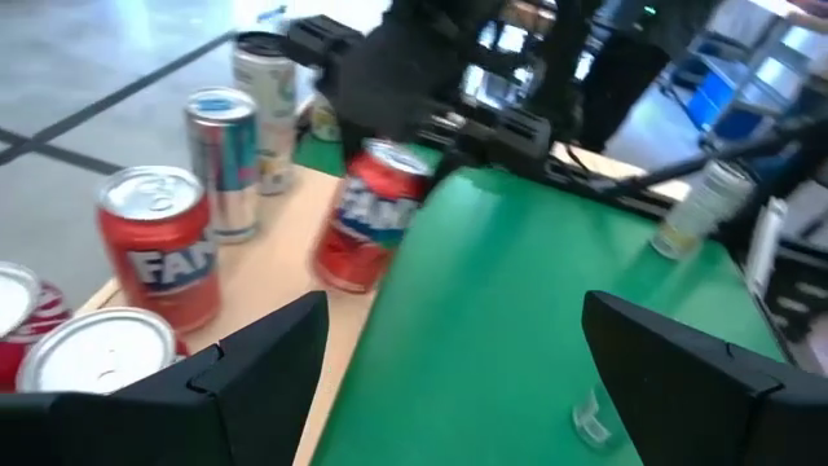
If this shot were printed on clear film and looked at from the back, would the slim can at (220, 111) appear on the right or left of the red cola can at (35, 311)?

Left

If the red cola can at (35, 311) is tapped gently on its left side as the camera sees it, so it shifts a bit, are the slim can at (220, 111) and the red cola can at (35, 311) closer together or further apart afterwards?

Closer together

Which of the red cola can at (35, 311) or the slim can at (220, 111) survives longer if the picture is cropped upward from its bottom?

The slim can

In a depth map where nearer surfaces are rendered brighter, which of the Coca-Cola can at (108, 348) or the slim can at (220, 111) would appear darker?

The slim can

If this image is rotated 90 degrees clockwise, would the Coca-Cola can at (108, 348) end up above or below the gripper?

Above

